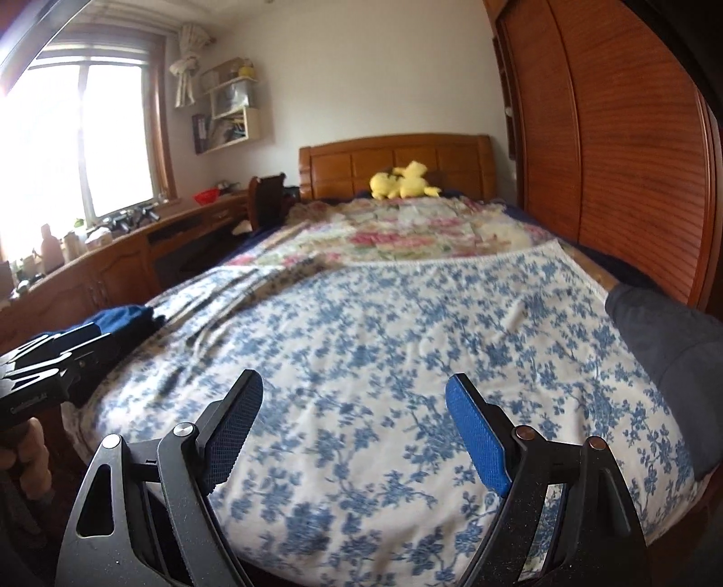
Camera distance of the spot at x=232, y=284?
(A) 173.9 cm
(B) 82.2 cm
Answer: B
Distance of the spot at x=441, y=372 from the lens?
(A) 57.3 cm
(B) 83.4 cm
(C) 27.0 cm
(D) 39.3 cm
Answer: D
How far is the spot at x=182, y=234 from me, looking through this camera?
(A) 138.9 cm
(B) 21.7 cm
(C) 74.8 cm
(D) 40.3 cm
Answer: A
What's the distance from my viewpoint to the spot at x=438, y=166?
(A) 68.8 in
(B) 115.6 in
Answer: A
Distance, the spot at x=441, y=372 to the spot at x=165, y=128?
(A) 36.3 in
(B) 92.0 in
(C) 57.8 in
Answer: B
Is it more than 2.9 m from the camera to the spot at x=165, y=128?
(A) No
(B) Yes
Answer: A
